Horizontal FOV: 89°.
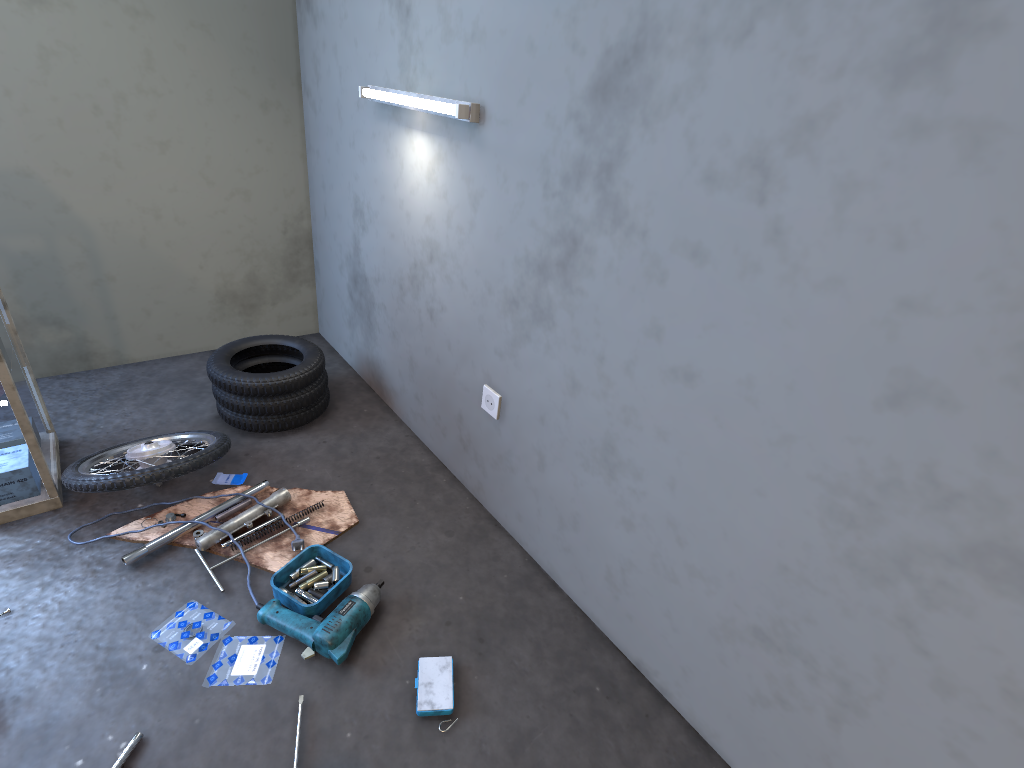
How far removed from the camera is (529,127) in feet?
4.015

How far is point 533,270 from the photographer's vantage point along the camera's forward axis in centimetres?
132.5

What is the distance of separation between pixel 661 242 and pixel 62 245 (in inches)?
89.74

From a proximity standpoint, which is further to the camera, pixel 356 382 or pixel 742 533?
pixel 356 382

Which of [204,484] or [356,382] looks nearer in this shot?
[204,484]

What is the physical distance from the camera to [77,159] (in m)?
1.926

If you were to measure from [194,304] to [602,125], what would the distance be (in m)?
2.122

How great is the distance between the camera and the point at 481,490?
5.882ft

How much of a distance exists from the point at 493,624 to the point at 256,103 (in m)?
2.240

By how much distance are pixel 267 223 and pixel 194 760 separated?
2.098 metres

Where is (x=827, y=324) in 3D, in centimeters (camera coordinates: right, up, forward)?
(49.1, 9.3, 80.8)

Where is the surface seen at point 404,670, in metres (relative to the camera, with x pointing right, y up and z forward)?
(-0.264, -0.703, 1.273)

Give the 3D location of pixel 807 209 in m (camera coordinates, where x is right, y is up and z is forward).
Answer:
(0.452, 0.267, 0.795)

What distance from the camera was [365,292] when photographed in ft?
7.240

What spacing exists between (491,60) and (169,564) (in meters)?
1.598

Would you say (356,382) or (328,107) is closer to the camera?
(328,107)

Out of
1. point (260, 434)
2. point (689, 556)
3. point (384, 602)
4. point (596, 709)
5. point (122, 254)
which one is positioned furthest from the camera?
point (122, 254)

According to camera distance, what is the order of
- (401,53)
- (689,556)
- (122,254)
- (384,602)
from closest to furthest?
(689,556)
(384,602)
(401,53)
(122,254)

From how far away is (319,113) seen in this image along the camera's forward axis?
2.172m

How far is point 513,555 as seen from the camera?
5.346ft

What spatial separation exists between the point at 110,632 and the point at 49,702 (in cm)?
16.9

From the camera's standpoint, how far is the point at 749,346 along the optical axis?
36.07 inches

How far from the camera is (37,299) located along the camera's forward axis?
80.22 inches
